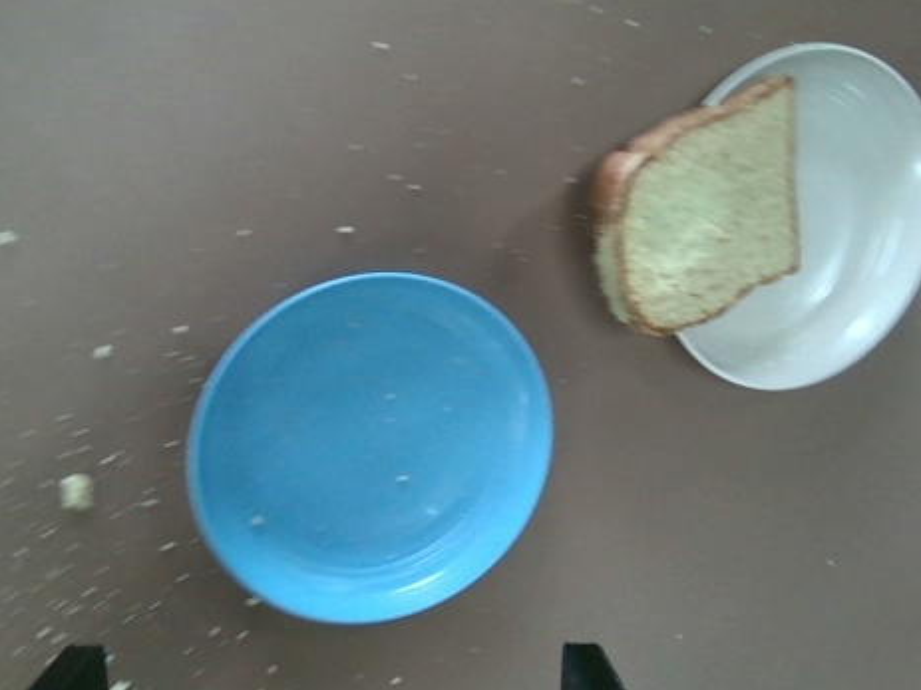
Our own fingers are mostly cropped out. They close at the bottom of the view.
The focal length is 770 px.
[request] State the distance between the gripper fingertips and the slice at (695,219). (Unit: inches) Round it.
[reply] ~13 inches
